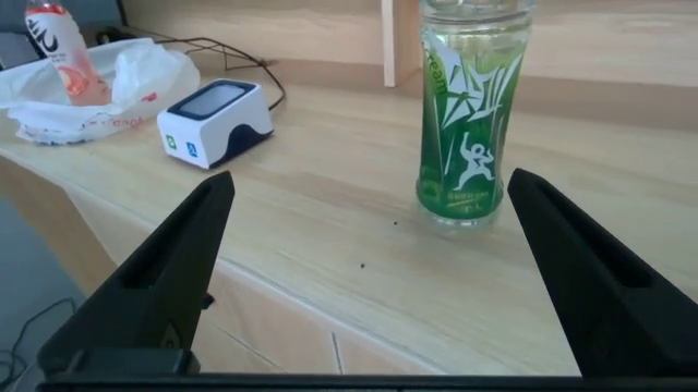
Measured from the camera, the white barcode scanner at x=213, y=118 is 391 millimeters away.
Measured from the camera, the green label at x=471, y=110 is 223 millimeters away.
Measured from the camera, the white shopping bag at x=153, y=85 is 544 millimeters away.
Measured from the camera, the pink-labelled bottle at x=53, y=38 is 562 millimeters away.
Measured from the camera, point x=298, y=85 is 621 millimeters away.
